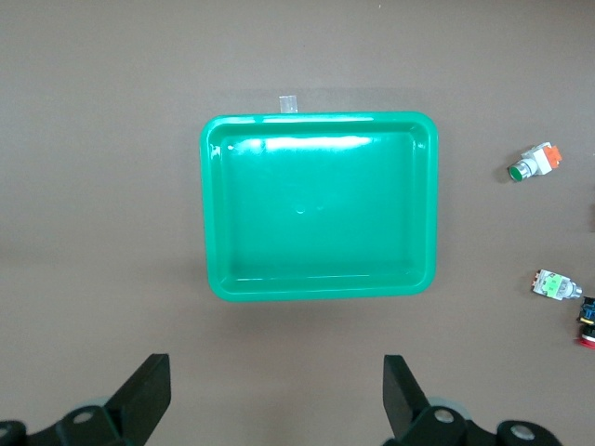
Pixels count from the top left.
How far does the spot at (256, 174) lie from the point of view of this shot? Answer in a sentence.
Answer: The spot at (256, 174) appears at a camera distance of 0.528 metres.
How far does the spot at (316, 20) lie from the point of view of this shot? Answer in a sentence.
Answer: The spot at (316, 20) appears at a camera distance of 0.506 metres.
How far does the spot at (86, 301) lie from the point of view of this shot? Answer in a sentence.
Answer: The spot at (86, 301) appears at a camera distance of 0.543 metres.
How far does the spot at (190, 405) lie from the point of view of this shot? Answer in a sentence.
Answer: The spot at (190, 405) appears at a camera distance of 0.571 metres.
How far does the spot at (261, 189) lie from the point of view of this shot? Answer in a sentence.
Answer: The spot at (261, 189) appears at a camera distance of 0.531 metres.
